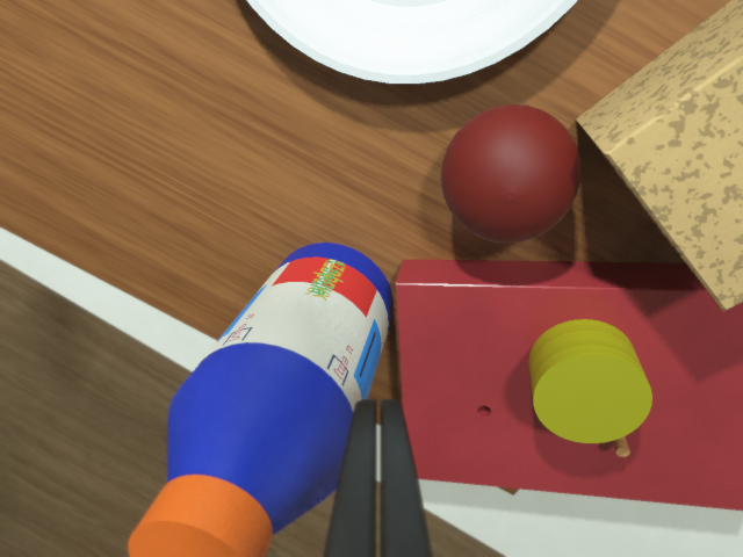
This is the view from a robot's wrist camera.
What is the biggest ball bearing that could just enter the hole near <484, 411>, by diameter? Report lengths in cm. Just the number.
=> 0.6
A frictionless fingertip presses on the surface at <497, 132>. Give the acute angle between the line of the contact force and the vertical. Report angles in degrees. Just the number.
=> 51
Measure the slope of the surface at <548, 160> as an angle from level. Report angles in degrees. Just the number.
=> 37
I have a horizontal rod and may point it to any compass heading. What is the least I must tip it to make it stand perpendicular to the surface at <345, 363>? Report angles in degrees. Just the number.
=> 0
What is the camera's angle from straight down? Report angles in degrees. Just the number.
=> 29
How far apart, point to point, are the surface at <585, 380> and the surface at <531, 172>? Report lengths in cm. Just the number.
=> 7.2
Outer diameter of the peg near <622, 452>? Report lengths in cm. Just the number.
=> 0.5
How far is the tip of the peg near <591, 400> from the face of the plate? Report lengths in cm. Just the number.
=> 2.2
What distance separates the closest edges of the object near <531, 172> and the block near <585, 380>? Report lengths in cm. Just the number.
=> 1.8
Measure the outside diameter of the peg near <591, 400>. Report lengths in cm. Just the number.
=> 3.7
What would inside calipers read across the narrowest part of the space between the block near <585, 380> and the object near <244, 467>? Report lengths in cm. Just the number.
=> 0.5
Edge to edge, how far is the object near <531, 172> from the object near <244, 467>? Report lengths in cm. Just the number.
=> 4.5
